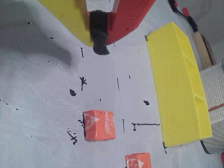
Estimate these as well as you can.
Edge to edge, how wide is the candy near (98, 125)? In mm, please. 49 mm
